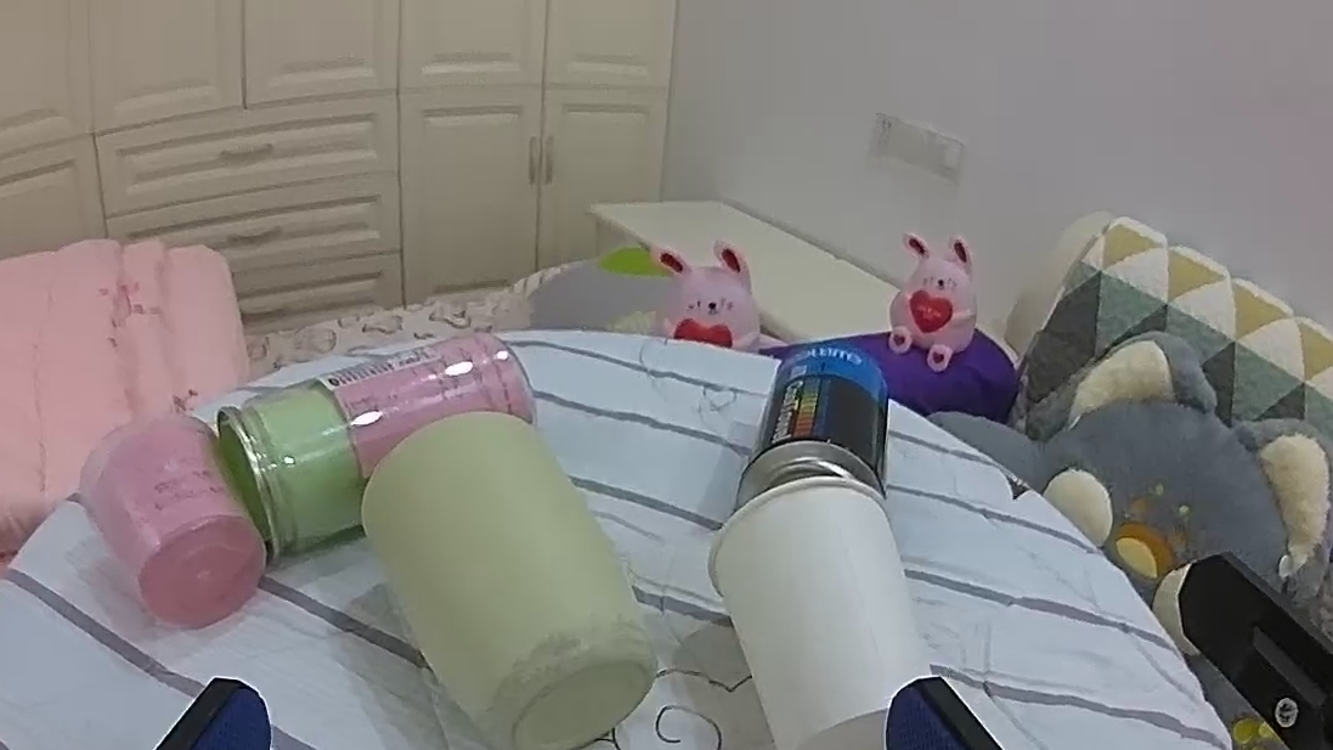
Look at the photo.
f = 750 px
If the pale green cup at column 504, row 577 is pushed straight away from the white paper cup at column 808, row 577, which way does the pale green cup at column 504, row 577 slide in the image, left or right?
=> Left
If the photo were rotated 180 degrees, would the white paper cup at column 808, row 577 be to the right or left of the pale green cup at column 504, row 577?
=> Left
Were the pink cup at column 153, row 489 exchanged with an item placed at the very middle of the picture, in which direction, right or left, would the pink cup at column 153, row 489 be carried?
=> Right
If a marble started at the pink cup at column 153, row 489 and rolled straight toward the right edge of the photo, would it cross the photo's centre line?
=> Yes
